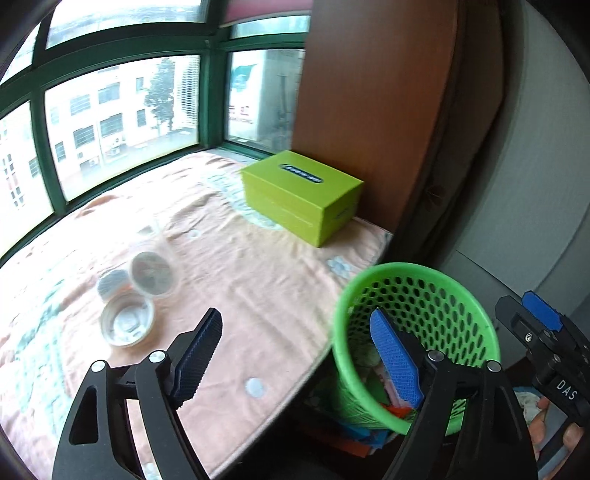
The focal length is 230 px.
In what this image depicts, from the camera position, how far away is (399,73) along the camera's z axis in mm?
283

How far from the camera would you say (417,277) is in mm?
341

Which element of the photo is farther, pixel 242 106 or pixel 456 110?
pixel 242 106

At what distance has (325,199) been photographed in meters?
0.367

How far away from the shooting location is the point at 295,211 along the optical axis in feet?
1.294

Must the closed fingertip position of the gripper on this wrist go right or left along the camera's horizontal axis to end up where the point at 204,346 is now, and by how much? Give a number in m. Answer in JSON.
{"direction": "left", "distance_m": 0.040}

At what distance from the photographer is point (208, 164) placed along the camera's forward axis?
2.162 ft

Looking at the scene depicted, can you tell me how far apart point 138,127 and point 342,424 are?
99.9 centimetres

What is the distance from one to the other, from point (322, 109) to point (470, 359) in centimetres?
55.3

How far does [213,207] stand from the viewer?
480 millimetres

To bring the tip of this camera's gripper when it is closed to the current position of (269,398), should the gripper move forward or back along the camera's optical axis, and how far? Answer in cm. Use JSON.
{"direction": "forward", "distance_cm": 8.5}

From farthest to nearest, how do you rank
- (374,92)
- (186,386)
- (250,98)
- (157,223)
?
(250,98) > (157,223) > (374,92) > (186,386)

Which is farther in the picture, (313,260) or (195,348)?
(313,260)

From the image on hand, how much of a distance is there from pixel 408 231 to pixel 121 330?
87.8 cm

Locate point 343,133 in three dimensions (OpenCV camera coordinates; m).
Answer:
(0.101, -0.244, 0.418)

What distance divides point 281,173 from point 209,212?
178 millimetres

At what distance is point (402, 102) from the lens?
1.028 ft

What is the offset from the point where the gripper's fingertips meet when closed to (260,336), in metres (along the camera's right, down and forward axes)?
(-0.043, 0.074, 0.144)

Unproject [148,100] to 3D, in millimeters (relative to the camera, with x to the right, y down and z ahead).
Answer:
(-483, -498, 506)

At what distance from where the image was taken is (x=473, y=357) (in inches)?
9.91

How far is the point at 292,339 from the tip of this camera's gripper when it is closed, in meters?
0.165

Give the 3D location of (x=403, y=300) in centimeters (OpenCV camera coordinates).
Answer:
(19.6, 8.7, 37.1)

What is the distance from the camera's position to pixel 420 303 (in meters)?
0.362

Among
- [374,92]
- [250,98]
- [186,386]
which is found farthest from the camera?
[250,98]

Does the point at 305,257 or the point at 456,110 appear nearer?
the point at 305,257

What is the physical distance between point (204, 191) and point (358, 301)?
0.445m

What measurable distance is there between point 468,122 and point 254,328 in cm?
76.6
